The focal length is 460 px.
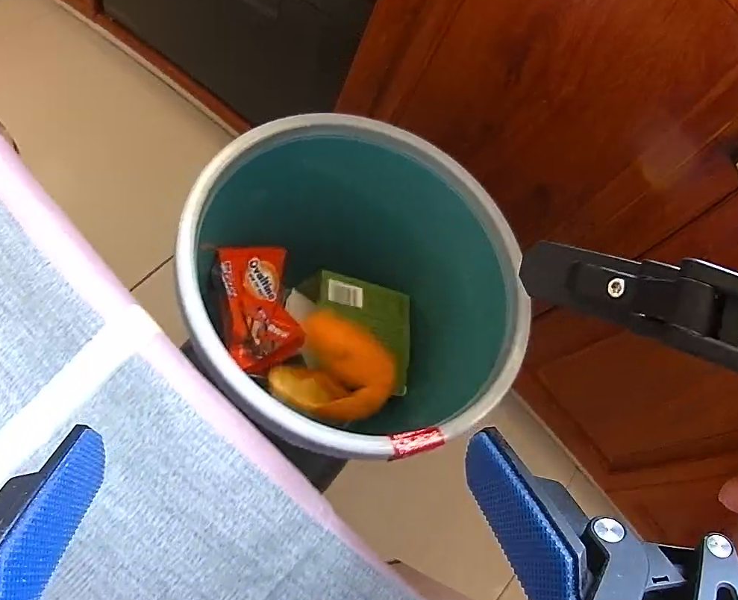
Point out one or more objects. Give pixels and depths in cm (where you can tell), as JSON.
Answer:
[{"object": "green box", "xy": [363, 308], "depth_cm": 40.0}, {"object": "orange snack wrapper", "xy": [259, 308], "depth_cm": 33.6}, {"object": "grey bin", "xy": [513, 286]}]

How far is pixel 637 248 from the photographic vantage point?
0.41 meters

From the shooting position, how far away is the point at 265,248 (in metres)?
0.35

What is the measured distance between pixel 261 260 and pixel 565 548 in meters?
0.31

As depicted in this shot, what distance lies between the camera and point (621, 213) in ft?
1.31

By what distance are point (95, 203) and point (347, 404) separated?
586 millimetres

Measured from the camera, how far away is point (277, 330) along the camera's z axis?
0.34 meters

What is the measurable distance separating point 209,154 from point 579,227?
0.61 meters

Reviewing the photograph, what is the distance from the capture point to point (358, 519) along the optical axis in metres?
0.61

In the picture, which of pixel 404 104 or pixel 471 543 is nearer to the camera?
pixel 404 104

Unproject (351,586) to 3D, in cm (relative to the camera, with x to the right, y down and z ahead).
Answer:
(-0.2, 11.0, 15.3)

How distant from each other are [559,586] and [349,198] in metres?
0.34

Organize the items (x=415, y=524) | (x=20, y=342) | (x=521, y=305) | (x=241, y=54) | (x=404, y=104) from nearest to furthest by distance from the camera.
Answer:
1. (x=20, y=342)
2. (x=521, y=305)
3. (x=404, y=104)
4. (x=241, y=54)
5. (x=415, y=524)

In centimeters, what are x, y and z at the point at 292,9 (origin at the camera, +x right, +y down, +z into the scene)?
(-7.5, -34.7, 46.3)

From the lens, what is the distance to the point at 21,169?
0.560ft

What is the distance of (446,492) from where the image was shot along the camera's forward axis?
26.45 inches

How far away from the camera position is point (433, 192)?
350 mm

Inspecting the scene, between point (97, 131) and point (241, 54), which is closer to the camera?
point (241, 54)
